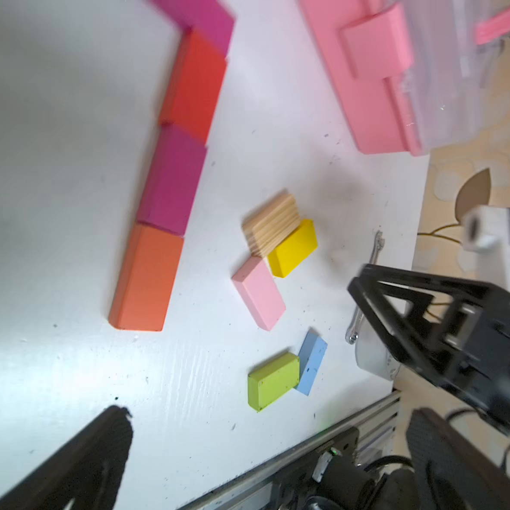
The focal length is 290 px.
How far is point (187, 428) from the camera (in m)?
0.23
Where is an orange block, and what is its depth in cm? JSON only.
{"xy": [153, 252], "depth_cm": 17.9}
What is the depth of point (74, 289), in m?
0.16
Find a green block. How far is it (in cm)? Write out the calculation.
Position in the image: (274, 378)
Edges: (248, 396), (299, 361)
Apparent size = √((299 - 248)² + (396 - 361)²) = 62 px
True size ≈ 6.0 cm
Depth = focal length × true size / apparent size = 290 × 6.0 / 62 = 28.1 cm
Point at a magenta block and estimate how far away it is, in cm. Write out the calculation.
Position in the image: (167, 200)
Edges: (159, 228), (186, 132)
Apparent size = √((186 - 159)² + (228 - 132)²) = 100 px
True size ≈ 6.0 cm
Depth = focal length × true size / apparent size = 290 × 6.0 / 100 = 17.4 cm
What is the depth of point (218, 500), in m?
0.26
